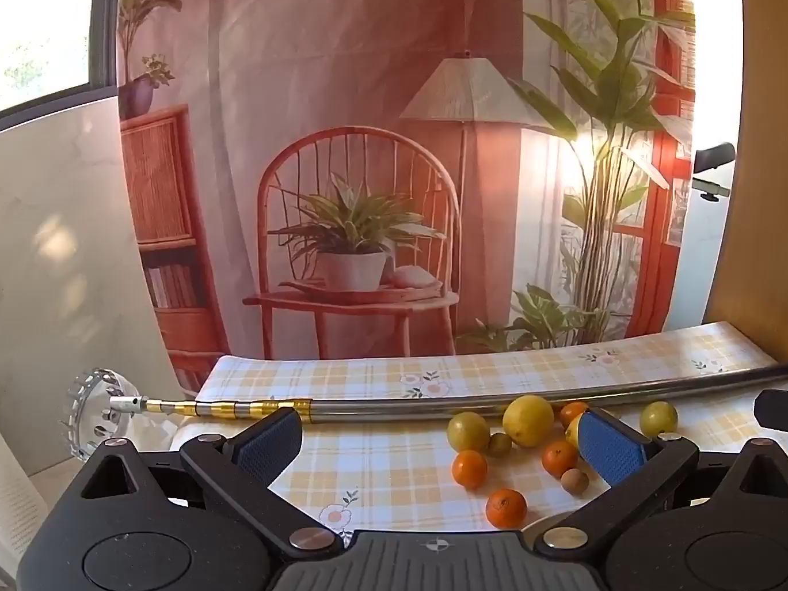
<question>The yellow-green fruit @ 527,417 — how wide is it in reality? Roughly is fine. Reply in plain English.</question>
<answer>I'd estimate 0.06 m.</answer>
<question>What's the distance between the small orange @ 469,467 and the yellow-green fruit @ 527,417? Roughly is fine. Reply in plain English.</question>
<answer>Looks like 0.08 m.</answer>
